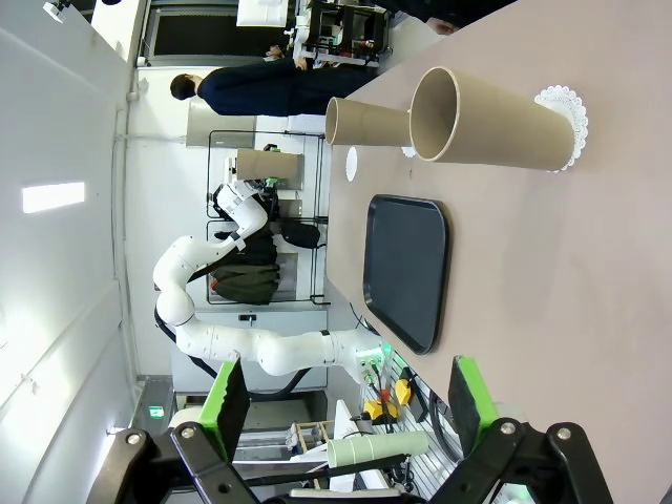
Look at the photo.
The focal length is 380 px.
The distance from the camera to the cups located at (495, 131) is 28.5 centimeters.
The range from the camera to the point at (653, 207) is 23.8 centimeters.
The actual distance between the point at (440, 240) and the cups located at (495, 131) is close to 31.7 centimeters.
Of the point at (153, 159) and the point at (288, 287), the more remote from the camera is the point at (288, 287).
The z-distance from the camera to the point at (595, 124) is 29.1 centimeters.
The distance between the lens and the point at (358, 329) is 119.8 centimeters.
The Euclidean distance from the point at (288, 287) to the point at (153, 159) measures 230.6 centimeters.
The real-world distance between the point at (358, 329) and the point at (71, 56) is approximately 301.9 centimeters.
